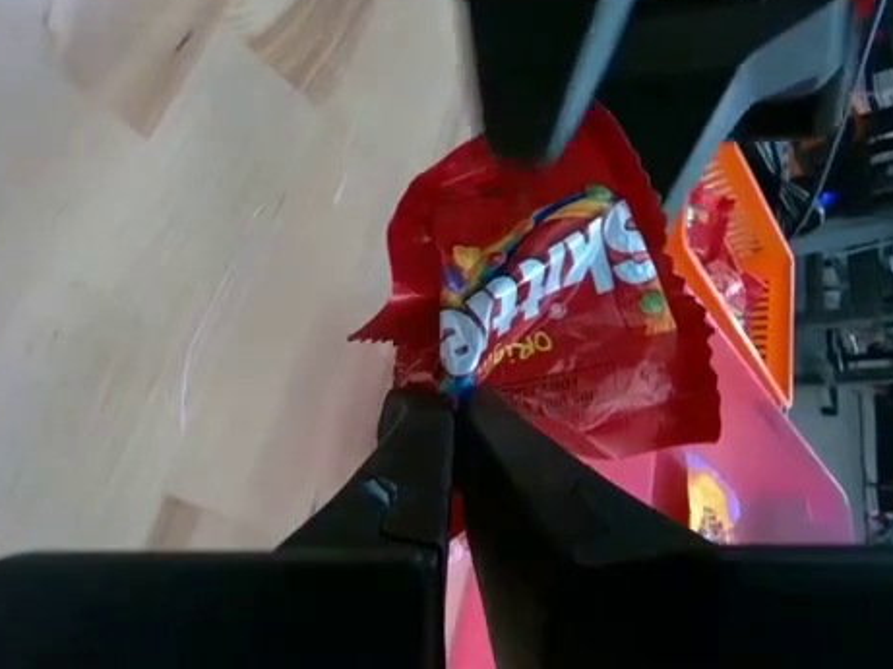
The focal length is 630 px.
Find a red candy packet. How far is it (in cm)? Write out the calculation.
Pixel: (539, 309)
Edges: (392, 343), (672, 269)
Size in the image = √((672 - 392)² + (343 - 269)²) = 290 px
Actual size ≈ 4.9 cm
Depth = focal length × actual size / size in the image = 630 × 4.9 / 290 = 10.6 cm
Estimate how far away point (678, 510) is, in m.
0.336
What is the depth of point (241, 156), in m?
0.187
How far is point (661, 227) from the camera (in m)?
0.107
